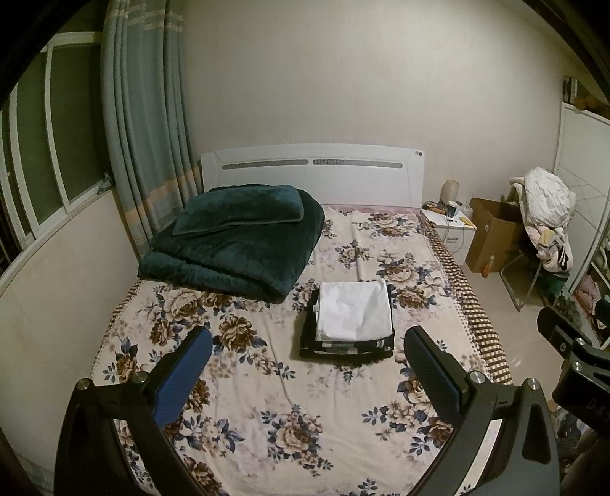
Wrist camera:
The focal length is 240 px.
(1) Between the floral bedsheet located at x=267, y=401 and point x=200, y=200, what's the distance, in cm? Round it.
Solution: 107
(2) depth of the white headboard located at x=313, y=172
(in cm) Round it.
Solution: 166
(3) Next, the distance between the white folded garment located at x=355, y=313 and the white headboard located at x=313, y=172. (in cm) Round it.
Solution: 127
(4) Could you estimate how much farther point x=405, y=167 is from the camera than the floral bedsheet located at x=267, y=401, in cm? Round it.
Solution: 97
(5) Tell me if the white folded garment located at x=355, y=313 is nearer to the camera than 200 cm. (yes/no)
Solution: yes
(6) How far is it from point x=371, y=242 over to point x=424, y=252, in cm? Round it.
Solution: 31
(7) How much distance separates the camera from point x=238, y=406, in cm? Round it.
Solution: 58
